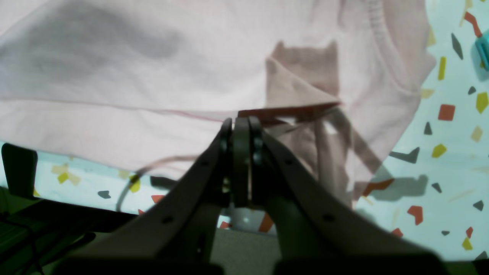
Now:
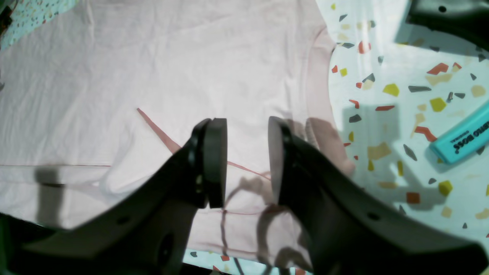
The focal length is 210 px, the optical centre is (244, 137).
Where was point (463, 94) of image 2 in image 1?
out of view
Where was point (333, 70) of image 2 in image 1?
out of view
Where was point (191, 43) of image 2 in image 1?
out of view
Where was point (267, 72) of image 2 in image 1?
out of view
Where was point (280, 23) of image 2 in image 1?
out of view
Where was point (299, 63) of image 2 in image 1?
out of view
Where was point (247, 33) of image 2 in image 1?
out of view
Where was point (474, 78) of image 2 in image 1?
out of view
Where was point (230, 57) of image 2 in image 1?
out of view
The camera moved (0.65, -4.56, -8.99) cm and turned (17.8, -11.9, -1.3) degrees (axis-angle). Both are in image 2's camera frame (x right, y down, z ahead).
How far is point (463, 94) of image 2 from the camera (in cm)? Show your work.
Same point in image 1: out of view, so can't triangulate
Estimated depth ~ 18.6 cm
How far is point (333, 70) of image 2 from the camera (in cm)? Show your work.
Same point in image 1: out of view, so can't triangulate
Estimated depth ~ 22.4 cm
